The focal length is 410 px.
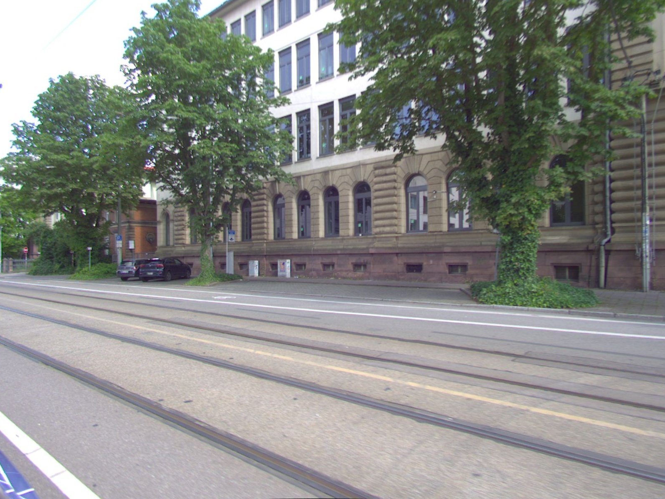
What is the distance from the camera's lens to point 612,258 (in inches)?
612

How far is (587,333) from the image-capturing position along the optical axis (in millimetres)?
7834

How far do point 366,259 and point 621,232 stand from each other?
11269 millimetres

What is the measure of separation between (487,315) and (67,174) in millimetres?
29736

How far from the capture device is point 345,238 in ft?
77.7

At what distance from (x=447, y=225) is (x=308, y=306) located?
33.9ft

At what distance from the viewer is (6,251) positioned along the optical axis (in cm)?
4930

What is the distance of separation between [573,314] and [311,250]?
1614 centimetres

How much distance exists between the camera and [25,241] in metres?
49.7

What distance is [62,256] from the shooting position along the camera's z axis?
39.2m

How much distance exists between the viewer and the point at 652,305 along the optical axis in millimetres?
11307

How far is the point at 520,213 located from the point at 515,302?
97.4 inches

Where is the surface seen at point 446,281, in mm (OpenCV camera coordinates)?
(5351, 1455, 19673)

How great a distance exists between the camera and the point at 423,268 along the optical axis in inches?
805

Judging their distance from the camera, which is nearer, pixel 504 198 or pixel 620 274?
pixel 504 198

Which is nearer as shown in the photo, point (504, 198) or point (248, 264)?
point (504, 198)

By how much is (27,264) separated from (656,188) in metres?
58.4

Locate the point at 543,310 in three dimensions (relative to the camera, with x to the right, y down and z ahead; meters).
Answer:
(5.59, 1.56, 11.17)

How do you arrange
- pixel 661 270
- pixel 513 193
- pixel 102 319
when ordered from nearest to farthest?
1. pixel 102 319
2. pixel 513 193
3. pixel 661 270

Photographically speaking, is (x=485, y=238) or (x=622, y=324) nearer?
(x=622, y=324)

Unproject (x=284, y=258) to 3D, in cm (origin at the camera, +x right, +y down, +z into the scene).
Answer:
(-309, 57, 2647)

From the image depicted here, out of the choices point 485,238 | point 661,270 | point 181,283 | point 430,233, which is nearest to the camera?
point 661,270

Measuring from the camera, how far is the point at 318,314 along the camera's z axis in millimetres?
10692
